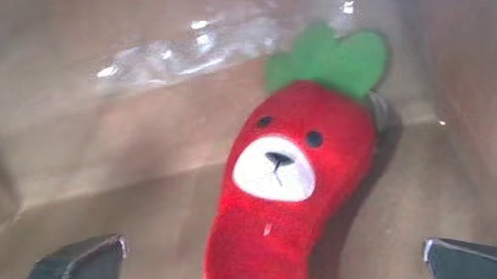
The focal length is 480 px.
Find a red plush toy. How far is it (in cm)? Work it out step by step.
Position in the image: (302, 151)
Edge pixels: (224, 176), (337, 208)
Span in the image = sqrt((337 - 224)**2 + (208 - 176)**2) = 117 px
Physical span ~ 4.1 cm
Distance from the camera = focal length * physical span / span in the image = 480 * 4.1 / 117 = 16.8 cm
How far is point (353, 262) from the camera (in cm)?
15.7
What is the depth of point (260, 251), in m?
0.155
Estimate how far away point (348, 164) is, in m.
0.171
